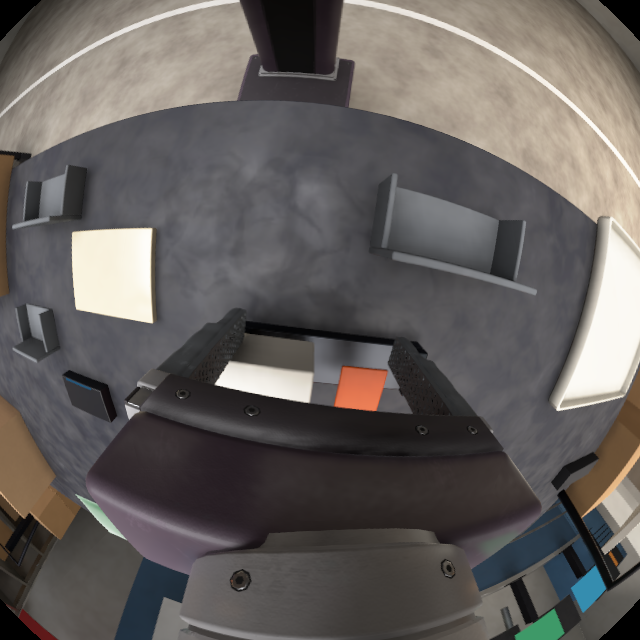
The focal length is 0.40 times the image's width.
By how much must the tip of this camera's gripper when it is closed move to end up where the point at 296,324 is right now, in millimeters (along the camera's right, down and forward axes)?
(-23, -9, 60)

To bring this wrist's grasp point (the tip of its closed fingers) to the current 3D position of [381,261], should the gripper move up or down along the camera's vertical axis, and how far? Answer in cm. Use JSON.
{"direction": "up", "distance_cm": 6.7}

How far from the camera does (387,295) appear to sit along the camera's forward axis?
23.7 centimetres

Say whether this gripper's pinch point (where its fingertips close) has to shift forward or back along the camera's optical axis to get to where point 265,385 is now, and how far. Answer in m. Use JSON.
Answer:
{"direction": "back", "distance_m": 0.026}

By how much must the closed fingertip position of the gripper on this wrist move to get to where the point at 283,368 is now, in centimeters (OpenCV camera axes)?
(-2.3, 1.7, -2.9)

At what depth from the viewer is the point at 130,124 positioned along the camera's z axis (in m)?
0.17

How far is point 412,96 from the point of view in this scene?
0.81m

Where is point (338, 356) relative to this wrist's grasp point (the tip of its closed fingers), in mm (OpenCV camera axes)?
(17, 21, 51)

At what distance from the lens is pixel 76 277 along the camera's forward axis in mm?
210

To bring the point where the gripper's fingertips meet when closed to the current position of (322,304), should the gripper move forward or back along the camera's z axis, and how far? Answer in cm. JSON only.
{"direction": "forward", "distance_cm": 5.4}

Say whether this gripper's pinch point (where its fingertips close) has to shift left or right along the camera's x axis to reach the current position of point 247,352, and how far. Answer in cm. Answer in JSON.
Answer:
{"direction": "left", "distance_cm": 4.9}

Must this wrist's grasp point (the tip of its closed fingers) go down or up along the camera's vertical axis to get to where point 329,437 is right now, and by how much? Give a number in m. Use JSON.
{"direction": "down", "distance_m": 0.017}

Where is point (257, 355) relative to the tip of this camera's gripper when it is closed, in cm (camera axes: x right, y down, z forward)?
(-4.2, 1.0, -1.8)

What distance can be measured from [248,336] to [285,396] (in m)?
0.06

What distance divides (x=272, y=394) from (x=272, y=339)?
0.160 feet

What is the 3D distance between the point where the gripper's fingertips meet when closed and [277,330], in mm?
58

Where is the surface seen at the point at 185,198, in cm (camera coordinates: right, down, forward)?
(-12.9, -11.7, 20.3)

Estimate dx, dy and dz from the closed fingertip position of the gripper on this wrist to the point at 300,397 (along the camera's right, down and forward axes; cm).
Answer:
(-1.3, 3.7, -2.3)

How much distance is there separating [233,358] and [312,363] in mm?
52

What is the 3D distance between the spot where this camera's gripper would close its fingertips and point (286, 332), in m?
0.05
